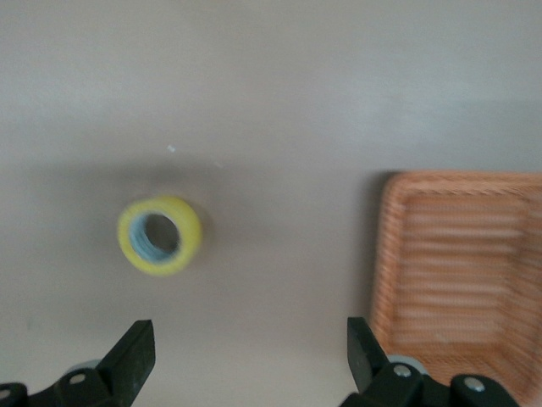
The camera sees the tape at x=160, y=236 at a depth of 49 centimeters.
Between the spot at x=297, y=115 and the spot at x=7, y=117, the distance is 42 centimeters.
Measured from the camera, the spot at x=271, y=388 is 54 centimeters away.
From the viewpoint of this photo, the spot at x=436, y=19 is 42 centimeters away.
The range offset of the spot at x=22, y=111 beyond the spot at x=356, y=366 is 34 centimeters.
The straight-line distance between the spot at x=436, y=19 and the tape at x=160, y=236 is 48 centimeters.
By my estimate, the spot at x=7, y=117 is 47 centimeters from the camera.
The camera sees the spot at x=52, y=393 at a depth of 10 centimeters.
